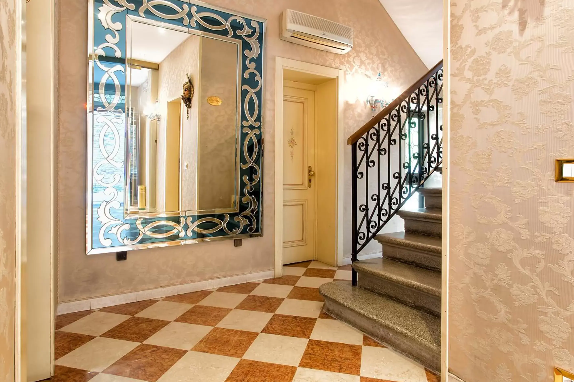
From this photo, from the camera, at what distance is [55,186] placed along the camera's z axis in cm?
207

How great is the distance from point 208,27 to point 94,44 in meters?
0.94

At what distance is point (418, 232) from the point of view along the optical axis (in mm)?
2686

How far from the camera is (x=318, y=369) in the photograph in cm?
170

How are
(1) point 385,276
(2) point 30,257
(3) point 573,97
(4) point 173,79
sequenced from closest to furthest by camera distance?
(3) point 573,97
(2) point 30,257
(1) point 385,276
(4) point 173,79

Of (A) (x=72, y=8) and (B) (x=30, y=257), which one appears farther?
(A) (x=72, y=8)

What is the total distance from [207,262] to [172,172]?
2.87ft

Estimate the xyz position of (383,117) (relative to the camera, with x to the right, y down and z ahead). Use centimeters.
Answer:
(79, -60, 261)

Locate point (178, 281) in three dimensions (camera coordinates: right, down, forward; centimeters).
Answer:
(-95, 79, 281)

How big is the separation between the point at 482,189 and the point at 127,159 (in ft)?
7.92

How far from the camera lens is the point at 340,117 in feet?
12.0

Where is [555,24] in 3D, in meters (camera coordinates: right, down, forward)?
(0.97, -0.60, 1.15)

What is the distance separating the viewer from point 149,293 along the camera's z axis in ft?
8.77

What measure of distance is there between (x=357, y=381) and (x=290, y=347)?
0.46m

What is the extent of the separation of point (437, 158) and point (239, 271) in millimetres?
2269

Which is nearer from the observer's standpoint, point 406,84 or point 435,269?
point 435,269

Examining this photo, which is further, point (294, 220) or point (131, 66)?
point (294, 220)

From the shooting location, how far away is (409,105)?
9.40 ft

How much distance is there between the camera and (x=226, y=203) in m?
3.01

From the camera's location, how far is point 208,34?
9.38 ft

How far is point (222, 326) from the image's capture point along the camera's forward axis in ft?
7.19

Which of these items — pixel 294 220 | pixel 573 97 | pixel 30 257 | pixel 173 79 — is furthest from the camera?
pixel 294 220

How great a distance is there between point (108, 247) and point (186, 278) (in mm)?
699
